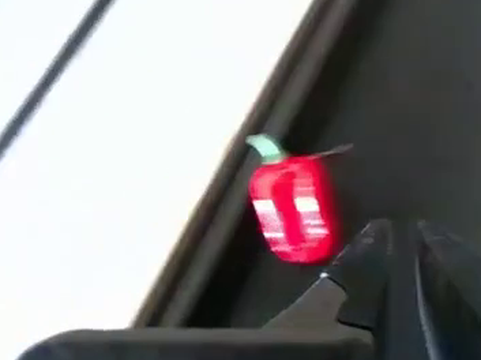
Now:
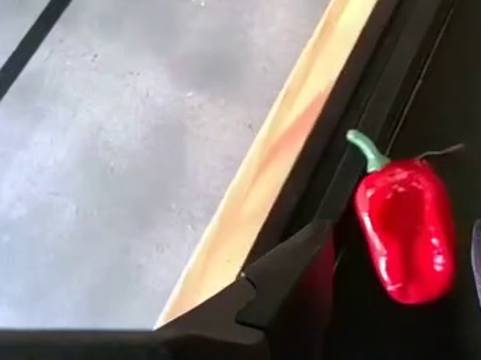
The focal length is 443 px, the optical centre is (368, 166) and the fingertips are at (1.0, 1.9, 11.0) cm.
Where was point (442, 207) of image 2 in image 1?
[326, 191]
